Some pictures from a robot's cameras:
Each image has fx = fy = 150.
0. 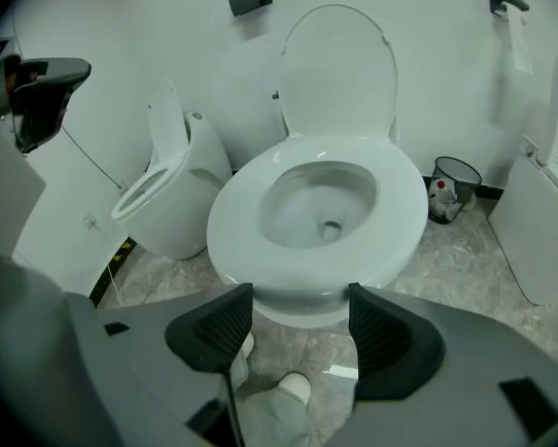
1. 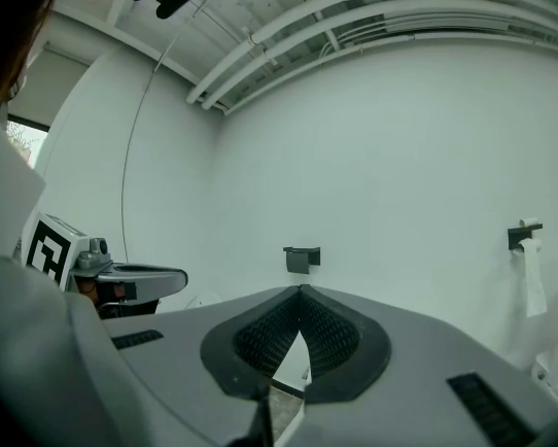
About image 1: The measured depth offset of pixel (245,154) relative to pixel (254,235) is 18 cm.
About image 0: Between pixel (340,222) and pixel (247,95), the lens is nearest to pixel (340,222).
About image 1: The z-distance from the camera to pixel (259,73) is 128 cm.
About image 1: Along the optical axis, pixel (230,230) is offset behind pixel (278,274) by 33 cm.
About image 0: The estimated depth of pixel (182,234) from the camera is 67 cm.
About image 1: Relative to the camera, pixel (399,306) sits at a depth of 54 cm.
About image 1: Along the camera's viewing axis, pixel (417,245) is 52 cm out.
